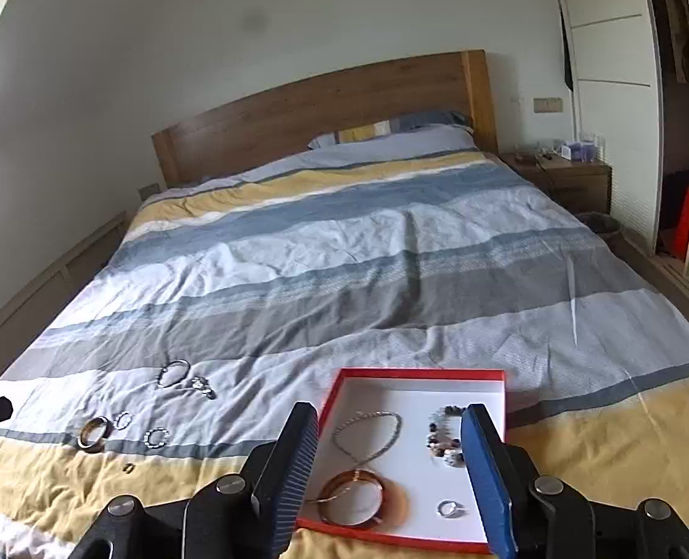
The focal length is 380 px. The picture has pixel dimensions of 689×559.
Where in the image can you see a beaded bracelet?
[443, 438]

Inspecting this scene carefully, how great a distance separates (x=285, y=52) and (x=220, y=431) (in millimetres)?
1865

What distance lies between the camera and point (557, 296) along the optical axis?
1.704 feet

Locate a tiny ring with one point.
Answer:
(129, 469)

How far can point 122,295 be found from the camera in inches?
41.70

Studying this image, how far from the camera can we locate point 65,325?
976mm

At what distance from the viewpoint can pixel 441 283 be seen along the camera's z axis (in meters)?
0.65

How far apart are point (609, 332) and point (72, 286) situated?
229.9cm

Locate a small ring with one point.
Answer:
(449, 507)

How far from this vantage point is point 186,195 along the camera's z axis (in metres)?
1.71

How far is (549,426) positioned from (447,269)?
38.8 centimetres

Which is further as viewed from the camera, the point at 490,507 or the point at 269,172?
the point at 269,172

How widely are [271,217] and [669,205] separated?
1.57 m

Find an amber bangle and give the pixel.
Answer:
(360, 499)

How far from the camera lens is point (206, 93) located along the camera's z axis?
1835 millimetres

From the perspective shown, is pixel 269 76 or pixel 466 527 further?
pixel 269 76

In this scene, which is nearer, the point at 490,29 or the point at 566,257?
the point at 566,257

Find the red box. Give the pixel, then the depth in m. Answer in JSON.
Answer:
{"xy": [495, 375], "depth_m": 0.391}

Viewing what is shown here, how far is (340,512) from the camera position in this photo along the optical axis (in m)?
0.33

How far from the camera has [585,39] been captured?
1297 mm

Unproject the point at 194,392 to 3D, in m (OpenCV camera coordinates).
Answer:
(-0.247, 0.176, 0.563)

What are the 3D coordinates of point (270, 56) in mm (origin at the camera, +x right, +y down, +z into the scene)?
(-417, -1171, 1724)

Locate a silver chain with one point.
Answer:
[367,433]
